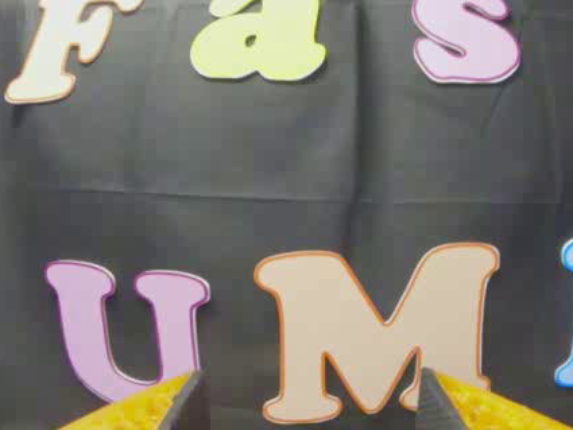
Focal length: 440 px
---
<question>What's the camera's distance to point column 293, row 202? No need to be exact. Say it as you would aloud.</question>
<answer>Six hundred forty millimetres.</answer>
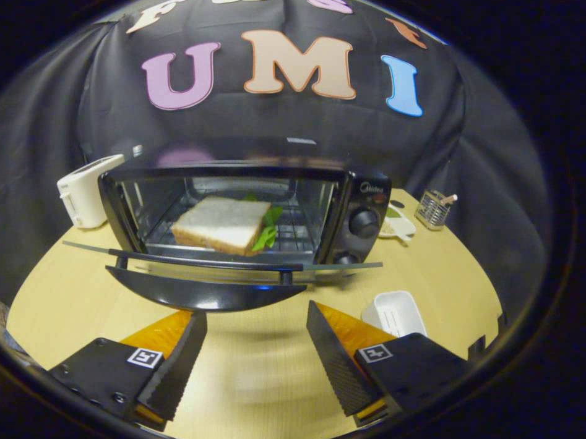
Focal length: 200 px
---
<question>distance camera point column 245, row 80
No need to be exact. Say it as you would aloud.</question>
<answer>Four hundred sixty-two millimetres.</answer>
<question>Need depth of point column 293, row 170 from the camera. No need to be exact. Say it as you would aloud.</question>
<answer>One hundred eighty-six millimetres.</answer>
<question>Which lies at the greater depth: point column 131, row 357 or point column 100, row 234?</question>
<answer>Point column 100, row 234.</answer>
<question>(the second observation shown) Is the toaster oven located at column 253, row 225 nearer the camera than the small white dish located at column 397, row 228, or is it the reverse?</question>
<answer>The toaster oven.</answer>
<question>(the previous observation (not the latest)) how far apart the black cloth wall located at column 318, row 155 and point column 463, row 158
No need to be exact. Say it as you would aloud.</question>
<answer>Two hundred twenty millimetres.</answer>
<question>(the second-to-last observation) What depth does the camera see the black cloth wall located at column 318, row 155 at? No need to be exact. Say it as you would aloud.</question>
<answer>Six hundred forty-five millimetres.</answer>
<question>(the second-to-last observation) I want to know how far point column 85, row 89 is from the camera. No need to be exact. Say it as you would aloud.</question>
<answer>Seven hundred fifteen millimetres.</answer>
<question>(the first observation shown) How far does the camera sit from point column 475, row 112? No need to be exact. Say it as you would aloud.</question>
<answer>Six hundred thirty-three millimetres.</answer>
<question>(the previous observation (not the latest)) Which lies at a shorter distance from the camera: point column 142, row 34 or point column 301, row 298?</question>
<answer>Point column 301, row 298.</answer>
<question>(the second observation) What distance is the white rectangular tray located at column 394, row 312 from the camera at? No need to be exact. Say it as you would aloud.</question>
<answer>Two hundred forty-seven millimetres.</answer>
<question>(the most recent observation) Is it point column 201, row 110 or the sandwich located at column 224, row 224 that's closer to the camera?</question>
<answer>The sandwich located at column 224, row 224.</answer>
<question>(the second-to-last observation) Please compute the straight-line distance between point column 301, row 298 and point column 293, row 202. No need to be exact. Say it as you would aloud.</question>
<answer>One hundred fifty-eight millimetres.</answer>
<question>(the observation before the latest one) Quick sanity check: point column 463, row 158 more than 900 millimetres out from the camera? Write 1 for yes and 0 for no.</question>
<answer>0</answer>
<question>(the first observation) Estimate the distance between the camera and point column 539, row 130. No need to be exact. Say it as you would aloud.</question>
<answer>Six hundred nineteen millimetres.</answer>
